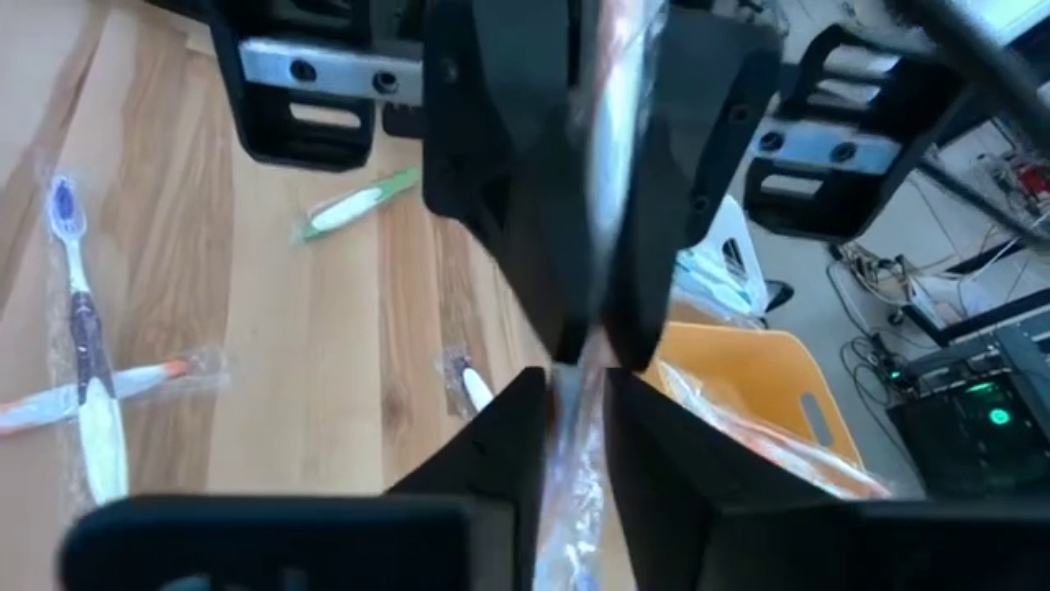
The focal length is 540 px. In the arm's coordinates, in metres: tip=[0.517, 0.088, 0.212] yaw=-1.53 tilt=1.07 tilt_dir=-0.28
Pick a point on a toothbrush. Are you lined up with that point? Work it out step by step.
Toothbrush: at (100, 421)
Spot straight below the gripper: (320, 557)
Error right in the picture ≈ -0.107 m
Error up in the picture ≈ 0.040 m
Picture right, in the arm's axes = (cos(yaw), sin(yaw)) = (cos(-1.53), sin(-1.53)) = (0.041, -0.999)
Picture up, in the arm's axes = (-sin(yaw), cos(yaw)) = (0.999, 0.041)
Move = error right × picture right + error up × picture up = -0.107 × (0.041, -0.999) + 0.040 × (0.999, 0.041) = (0.036, 0.109) m
Target = tip + move = (0.517, 0.088) + (0.036, 0.109) = (0.553, 0.197) m
Distance to move = √(0.036² + 0.109²) = 0.115 m
Lined up (within 0.02 m)? 0.115 ≥ 0.02, so no
